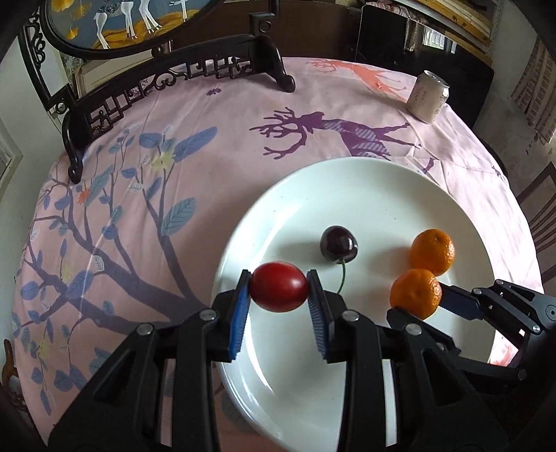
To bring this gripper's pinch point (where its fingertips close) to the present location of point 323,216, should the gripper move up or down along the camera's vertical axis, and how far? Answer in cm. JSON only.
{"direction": "up", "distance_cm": 3.8}

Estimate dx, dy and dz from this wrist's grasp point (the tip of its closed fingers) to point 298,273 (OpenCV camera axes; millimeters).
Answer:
(11, -6, -17)

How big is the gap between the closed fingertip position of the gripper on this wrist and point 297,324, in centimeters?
4.1

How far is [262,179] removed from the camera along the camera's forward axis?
19.8 centimetres

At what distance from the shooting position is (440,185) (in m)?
0.208

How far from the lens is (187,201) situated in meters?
0.189

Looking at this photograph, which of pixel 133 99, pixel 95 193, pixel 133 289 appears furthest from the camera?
pixel 133 99

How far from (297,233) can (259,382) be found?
112 mm

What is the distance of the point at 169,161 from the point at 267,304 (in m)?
0.194

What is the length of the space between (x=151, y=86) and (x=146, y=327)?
0.343 m

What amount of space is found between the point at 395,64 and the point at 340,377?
8.610ft

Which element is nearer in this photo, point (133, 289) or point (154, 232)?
point (133, 289)

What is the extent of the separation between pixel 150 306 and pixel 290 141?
21.7 centimetres

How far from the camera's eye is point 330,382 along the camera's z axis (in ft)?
0.380

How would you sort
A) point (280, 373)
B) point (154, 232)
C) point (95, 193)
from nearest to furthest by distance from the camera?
point (280, 373) → point (154, 232) → point (95, 193)

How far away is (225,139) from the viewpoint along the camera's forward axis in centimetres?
22.9

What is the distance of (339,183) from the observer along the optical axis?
0.579 feet

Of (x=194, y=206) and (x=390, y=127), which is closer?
(x=194, y=206)

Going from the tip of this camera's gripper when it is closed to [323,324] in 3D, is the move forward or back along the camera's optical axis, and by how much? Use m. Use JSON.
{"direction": "back", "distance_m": 0.054}

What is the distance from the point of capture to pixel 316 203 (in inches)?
6.76

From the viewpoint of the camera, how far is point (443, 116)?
30.9 cm

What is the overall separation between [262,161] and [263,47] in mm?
235

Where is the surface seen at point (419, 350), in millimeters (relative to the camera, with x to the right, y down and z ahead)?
(49, 45, 51)

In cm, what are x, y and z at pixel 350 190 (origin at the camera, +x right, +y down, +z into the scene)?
(6.3, -2.6, 18.0)

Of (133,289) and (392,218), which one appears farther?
(392,218)

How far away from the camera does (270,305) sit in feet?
0.340

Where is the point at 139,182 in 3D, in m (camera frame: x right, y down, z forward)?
(-0.157, -0.043, 0.202)
